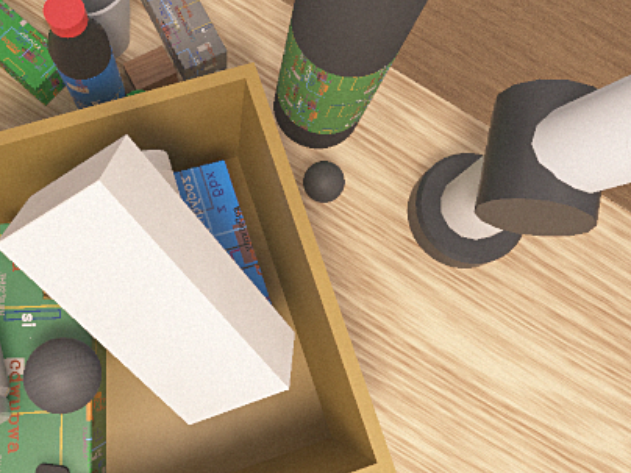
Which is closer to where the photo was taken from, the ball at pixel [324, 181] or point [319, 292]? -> point [319, 292]
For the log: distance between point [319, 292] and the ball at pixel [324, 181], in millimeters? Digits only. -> 179
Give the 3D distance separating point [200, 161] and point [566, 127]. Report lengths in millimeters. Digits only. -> 318
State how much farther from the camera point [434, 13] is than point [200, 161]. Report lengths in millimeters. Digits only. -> 1099
